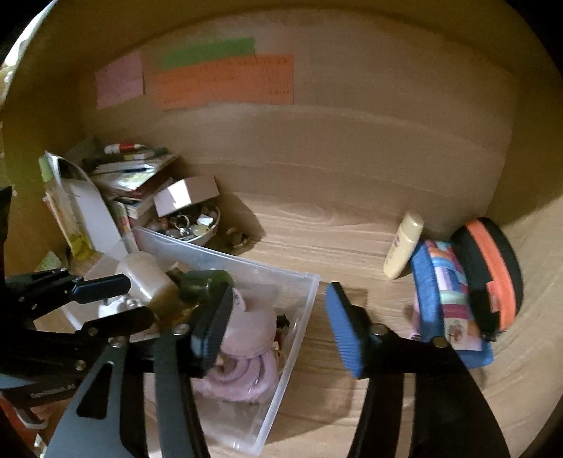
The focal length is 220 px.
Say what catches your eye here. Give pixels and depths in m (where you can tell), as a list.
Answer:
- black-and-orange case [493,275]
- clear plastic bin [299,317]
- cream lotion bottle [403,247]: 0.249 m
- dark green jar [204,285]: 0.211 m
- blue patterned pouch [450,303]: 0.173 m

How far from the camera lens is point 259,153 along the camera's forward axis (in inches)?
10.88

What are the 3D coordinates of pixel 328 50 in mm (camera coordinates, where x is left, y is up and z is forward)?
(-56, 205, 173)

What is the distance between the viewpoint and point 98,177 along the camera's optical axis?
0.242 m

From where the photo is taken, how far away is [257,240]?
35.3cm

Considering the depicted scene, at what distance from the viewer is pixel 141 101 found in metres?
0.253

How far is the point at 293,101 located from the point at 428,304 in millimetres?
279

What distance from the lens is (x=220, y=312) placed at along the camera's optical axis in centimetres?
9.1

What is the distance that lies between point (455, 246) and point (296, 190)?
24.1 centimetres

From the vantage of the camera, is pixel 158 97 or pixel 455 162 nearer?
pixel 455 162

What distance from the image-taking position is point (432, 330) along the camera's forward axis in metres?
0.165

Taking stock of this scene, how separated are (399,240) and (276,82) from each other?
25.1 centimetres

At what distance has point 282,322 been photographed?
232 millimetres

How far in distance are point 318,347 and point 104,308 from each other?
238mm

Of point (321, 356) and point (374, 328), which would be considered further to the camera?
point (321, 356)

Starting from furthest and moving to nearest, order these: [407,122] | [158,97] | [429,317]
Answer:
[158,97]
[407,122]
[429,317]

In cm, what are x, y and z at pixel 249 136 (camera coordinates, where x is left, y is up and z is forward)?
(3.7, 12.8, 26.4)

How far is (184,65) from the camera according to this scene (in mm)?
211
